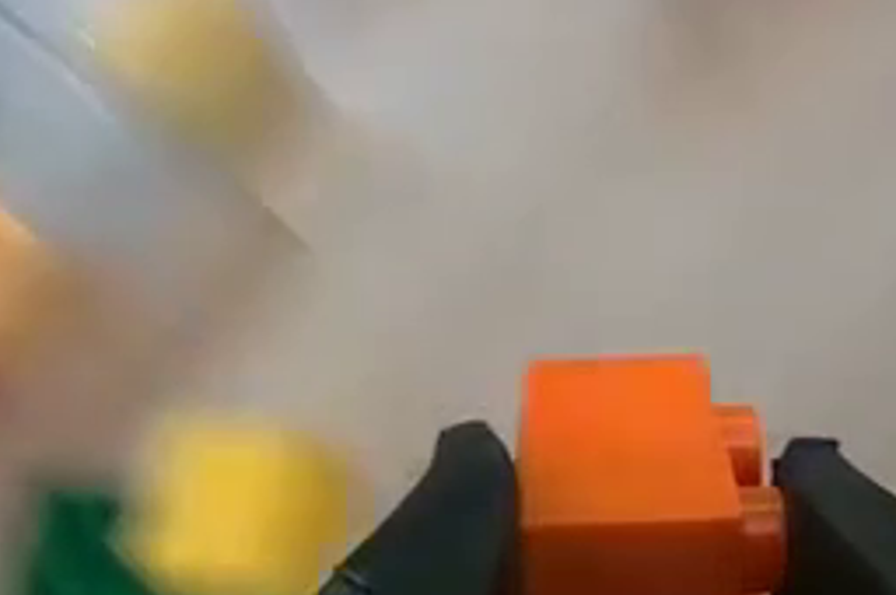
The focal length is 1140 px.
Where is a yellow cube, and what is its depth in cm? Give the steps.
Position in the image: (236, 526)
Edges: (137, 503), (343, 521)
Apparent span = sqrt((343 - 137)**2 + (521 - 503)**2) = 207 px
Physical span ~ 3.9 cm
Depth = focal length * physical span / apparent span = 1140 * 3.9 / 207 = 21.5 cm
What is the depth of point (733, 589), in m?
0.091
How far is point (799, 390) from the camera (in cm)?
22.4
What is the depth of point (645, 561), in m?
0.090
